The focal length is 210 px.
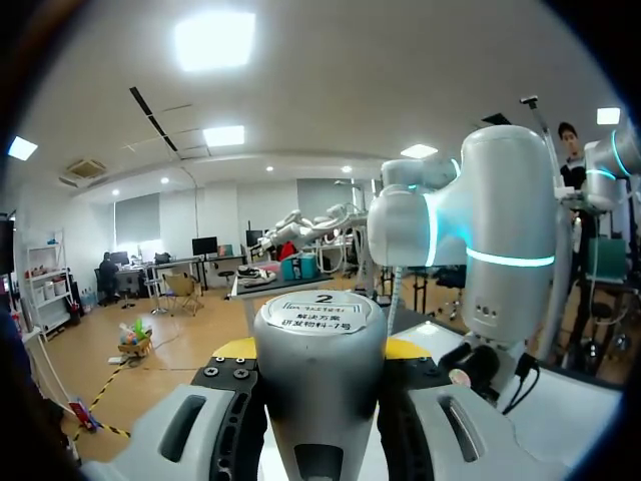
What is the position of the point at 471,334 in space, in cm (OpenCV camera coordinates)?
(16.5, 9.8, 18.5)

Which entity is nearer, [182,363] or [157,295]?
[182,363]

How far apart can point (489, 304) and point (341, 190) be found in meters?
5.452

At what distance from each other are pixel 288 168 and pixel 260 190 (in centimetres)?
91.7

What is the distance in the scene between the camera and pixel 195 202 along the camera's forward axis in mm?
4172

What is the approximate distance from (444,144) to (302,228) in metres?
3.471

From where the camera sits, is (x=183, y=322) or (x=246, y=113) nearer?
(x=246, y=113)

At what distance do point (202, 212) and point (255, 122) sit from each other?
277.5cm

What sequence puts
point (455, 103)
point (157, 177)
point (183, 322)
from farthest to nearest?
point (157, 177), point (183, 322), point (455, 103)

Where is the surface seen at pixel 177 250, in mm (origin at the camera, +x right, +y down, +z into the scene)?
(-3436, 39, 4064)

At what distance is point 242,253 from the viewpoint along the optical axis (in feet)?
14.969

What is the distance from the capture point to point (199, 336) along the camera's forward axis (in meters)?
2.100

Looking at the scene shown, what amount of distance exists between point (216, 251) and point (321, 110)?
3.554 meters

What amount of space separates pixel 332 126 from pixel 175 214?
392.9 cm

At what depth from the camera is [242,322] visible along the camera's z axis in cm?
260.1

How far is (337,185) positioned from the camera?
524.6cm

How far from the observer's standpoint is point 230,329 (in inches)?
93.72

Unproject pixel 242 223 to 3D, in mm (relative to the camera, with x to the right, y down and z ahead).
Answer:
(-1888, -556, 4560)

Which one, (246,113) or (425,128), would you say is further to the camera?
(425,128)

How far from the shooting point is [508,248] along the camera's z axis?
118mm

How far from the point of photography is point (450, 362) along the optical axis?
0.536ft

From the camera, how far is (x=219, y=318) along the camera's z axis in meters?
2.722

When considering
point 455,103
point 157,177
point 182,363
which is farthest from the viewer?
point 157,177
